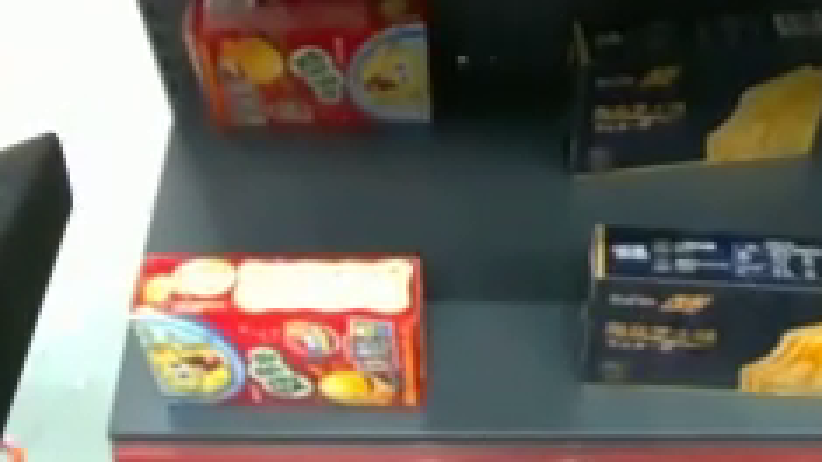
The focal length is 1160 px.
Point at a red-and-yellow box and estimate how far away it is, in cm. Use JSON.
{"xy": [260, 327], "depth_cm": 60.1}
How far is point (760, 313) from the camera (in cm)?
60.0
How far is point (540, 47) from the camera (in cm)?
77.1
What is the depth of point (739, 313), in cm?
60.1
